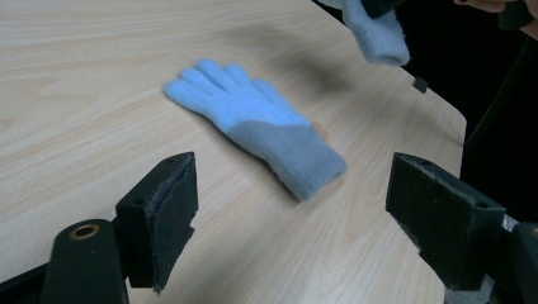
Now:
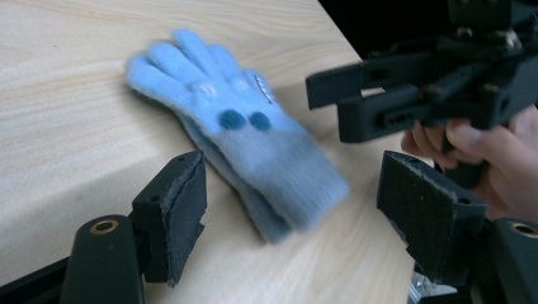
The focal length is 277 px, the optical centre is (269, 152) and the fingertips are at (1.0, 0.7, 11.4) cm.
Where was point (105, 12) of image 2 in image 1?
[138, 56]
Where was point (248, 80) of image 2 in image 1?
[256, 87]
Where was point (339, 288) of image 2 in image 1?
[374, 234]
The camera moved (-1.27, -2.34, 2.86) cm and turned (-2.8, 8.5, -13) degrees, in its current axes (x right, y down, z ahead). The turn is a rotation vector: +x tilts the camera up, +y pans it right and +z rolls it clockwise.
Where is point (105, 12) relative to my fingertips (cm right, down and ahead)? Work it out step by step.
Same point in image 1: (138, 56)
Lens distortion: small, but the shift is too small to rely on once the turn is undone
Estimated depth: about 15.2 cm
Right of the camera: about -9.1 cm
Down from the camera: about -7.8 cm
Offset = (right, down, depth) - fingertips = (-9.1, -7.8, 15.2) - (1.0, 0.7, 11.4) = (-10.1, -8.5, 3.8) cm
Would closing now pinch that exact spot? no
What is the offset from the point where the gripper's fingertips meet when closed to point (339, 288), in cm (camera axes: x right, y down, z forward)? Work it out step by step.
Same point in image 1: (374, 234)
Lens distortion: small
Without the rotation = (374, 234) rotated by (2.8, -8.5, 13) degrees = (310, 233)
Parallax in y = 233 - 288 = -55 px
Pixels from centre = 233 - 152 = 81 px
Depth = (focal length * move down - pixels from centre * move ahead) / parallax = (277 * (-2.34) - 81 * 2.86) / (-55) = (-648.18 - 231.66) / (-55) = -879.84 / (-55) = 16.0 cm
Right of the camera: about 4.1 cm
Down from the camera: about 8.0 cm
Offset = (right, down, depth) - fingertips = (4.1, 8.0, 16.0) - (1.0, 0.7, 11.4) = (3.1, 7.3, 4.6) cm
Would closing now pinch that exact spot? no
